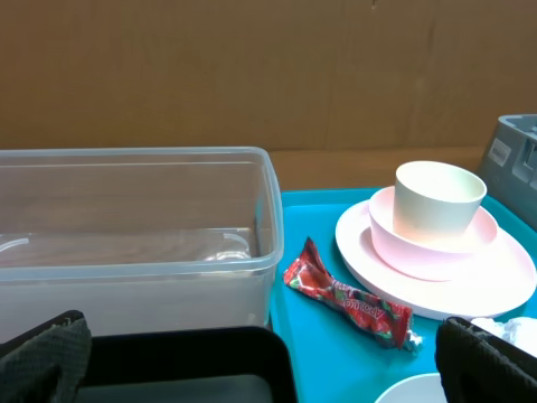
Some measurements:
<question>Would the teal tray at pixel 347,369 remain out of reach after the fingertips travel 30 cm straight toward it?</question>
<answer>no</answer>
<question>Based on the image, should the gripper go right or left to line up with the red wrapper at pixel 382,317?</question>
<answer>right</answer>
